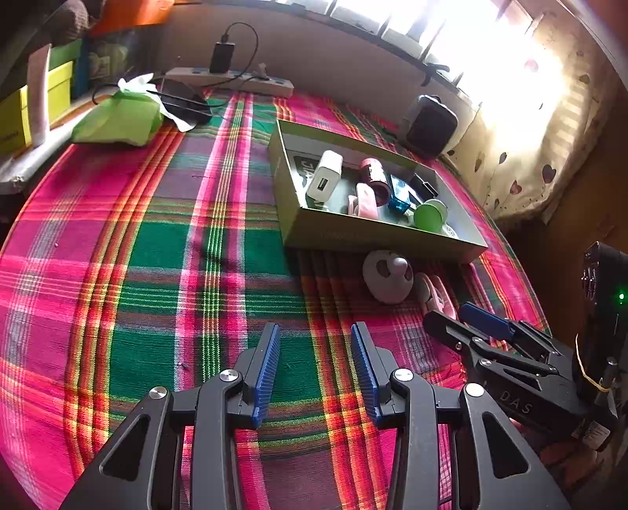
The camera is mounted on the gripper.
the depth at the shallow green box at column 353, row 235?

around 0.165 m

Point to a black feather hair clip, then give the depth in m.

This photo doesn't show any black feather hair clip.

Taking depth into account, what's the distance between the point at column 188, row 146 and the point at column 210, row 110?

around 0.086 m

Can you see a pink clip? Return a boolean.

true

